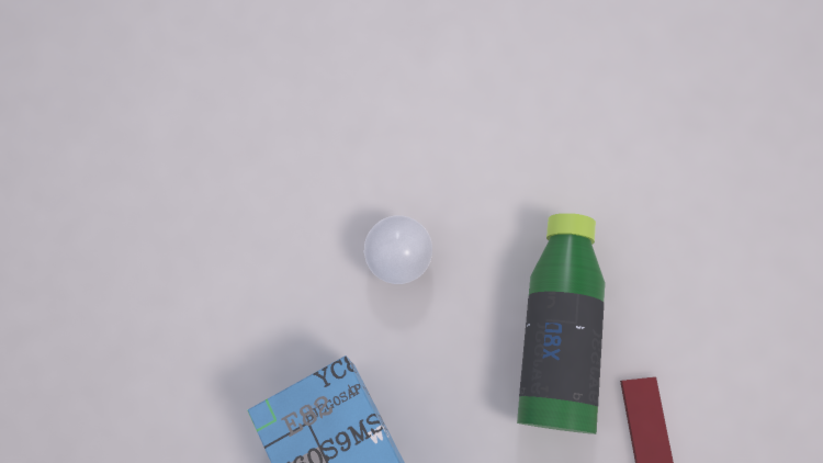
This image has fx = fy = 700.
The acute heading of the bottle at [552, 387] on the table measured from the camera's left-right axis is 82°.
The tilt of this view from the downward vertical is 16°.
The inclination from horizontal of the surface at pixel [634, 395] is 0°.
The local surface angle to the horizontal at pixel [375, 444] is 0°.
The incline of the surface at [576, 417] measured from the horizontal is 18°.
